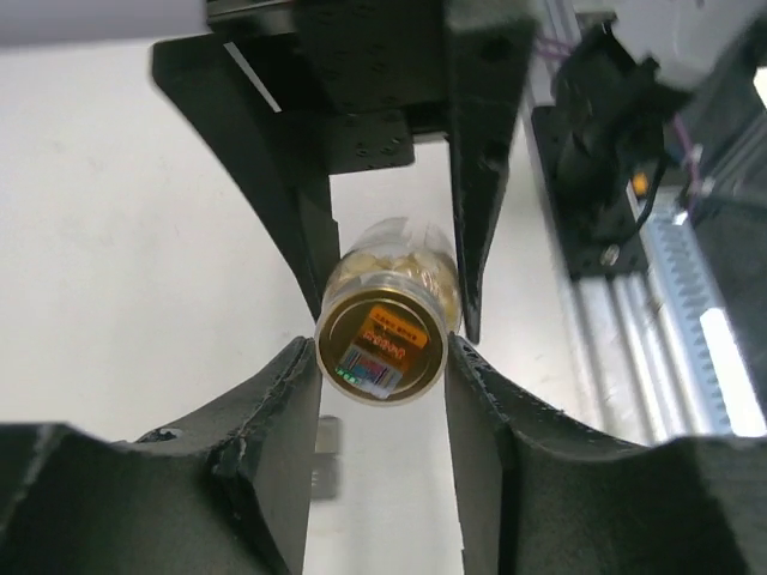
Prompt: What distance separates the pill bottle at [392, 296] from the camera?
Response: 13.3 centimeters

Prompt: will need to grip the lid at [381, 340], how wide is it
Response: 3.7 centimeters

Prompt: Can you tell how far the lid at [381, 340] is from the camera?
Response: 13.5 centimeters

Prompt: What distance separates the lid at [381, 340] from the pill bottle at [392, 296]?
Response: 1.3 centimeters

